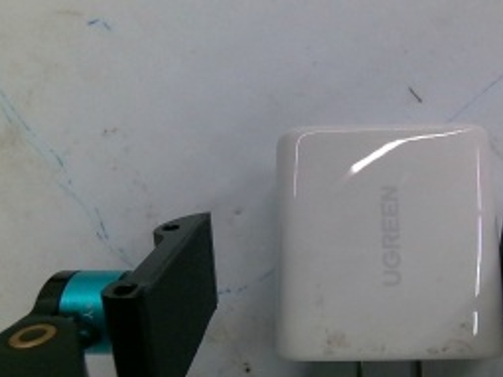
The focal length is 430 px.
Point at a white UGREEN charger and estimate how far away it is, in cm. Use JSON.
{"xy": [391, 297], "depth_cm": 8.4}
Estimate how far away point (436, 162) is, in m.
0.088
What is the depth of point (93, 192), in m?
0.118
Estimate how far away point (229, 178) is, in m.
0.118
